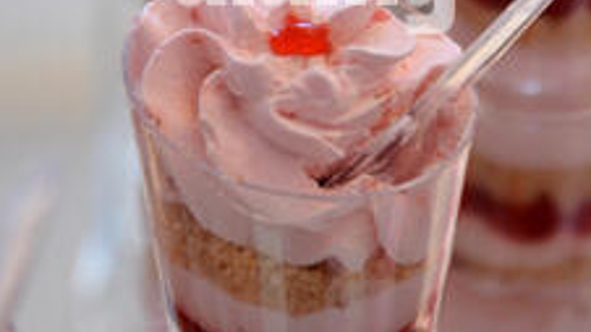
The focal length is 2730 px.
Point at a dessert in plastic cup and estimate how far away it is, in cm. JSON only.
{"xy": [268, 220], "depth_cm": 40.0}
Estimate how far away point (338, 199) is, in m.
0.398
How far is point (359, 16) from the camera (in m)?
0.419
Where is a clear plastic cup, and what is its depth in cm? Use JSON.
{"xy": [299, 294], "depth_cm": 40.8}
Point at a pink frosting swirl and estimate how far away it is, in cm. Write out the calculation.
Location: (291, 103)
Endpoints: (150, 3), (427, 197)
Size in the image = √((427 − 150)² + (197 − 3)²) = 338 px
Actual size ≈ 5.1 cm
Distance = focal length × actual size ÷ size in the image = 2730 × 5.1 ÷ 338 = 41.2 cm
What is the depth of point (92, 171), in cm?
51.7
